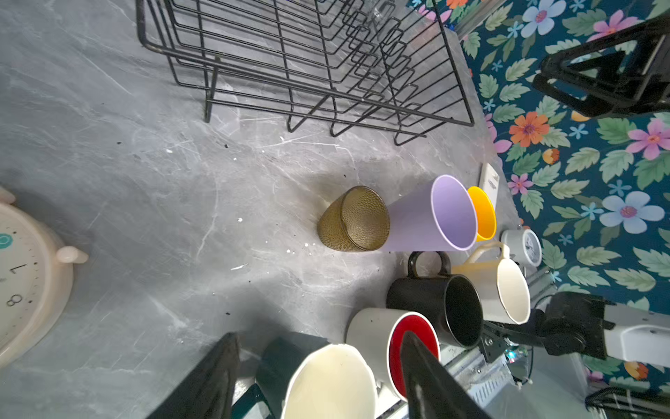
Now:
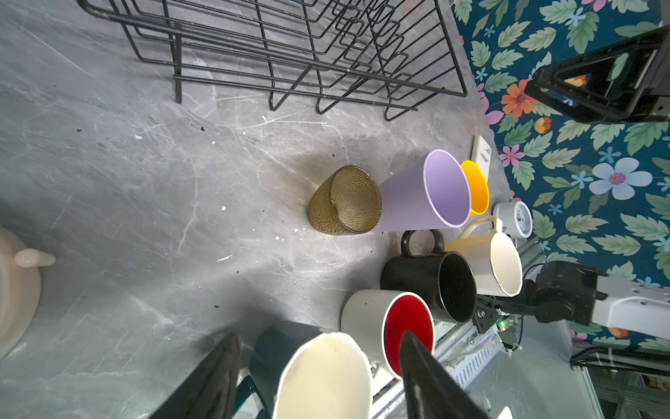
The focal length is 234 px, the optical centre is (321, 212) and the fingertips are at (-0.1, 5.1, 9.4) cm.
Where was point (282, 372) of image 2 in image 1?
[289, 382]
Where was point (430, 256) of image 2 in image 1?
[436, 278]
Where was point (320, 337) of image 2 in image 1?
[326, 348]
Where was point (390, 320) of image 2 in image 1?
[395, 339]
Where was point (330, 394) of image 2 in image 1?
[335, 411]
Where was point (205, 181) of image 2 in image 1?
[225, 194]
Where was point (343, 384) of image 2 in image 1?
[348, 400]
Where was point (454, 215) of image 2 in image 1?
[461, 238]
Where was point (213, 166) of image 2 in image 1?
[233, 180]
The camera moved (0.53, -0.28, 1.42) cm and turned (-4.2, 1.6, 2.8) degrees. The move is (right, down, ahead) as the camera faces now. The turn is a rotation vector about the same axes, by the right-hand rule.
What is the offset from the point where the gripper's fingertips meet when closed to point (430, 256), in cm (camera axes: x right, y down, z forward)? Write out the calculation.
Same point in image 1: (436, 278)
Lens distortion: small
With the camera's turn undone = (436, 278) rotated by (4.2, -1.6, -2.8) degrees = (429, 254)
Shift in y = 254 - 256 = -2 px, too small to triangulate
Depth ~ 31.2 cm
Right of the camera ~ 14.6 cm
Down from the camera ~ 5.5 cm
Offset = (right, down, depth) - fingertips = (14.6, 5.5, 31.2) - (-0.1, 5.1, 9.4) = (14.7, 0.4, 21.8) cm
Would the fingertips close on that exact spot? no
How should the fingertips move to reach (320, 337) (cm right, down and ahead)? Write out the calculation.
Same point in image 1: (326, 348)
Lens distortion: small, but non-square pixels can throw off triangulation
Depth ~ 17.4 cm
Right of the camera ~ -0.1 cm
Down from the camera ~ 8.7 cm
Offset = (right, down, depth) - fingertips = (-0.1, 8.7, 17.4) - (-0.1, 5.1, 9.4) = (0.0, 3.6, 8.0) cm
Would the fingertips close on that exact spot? no
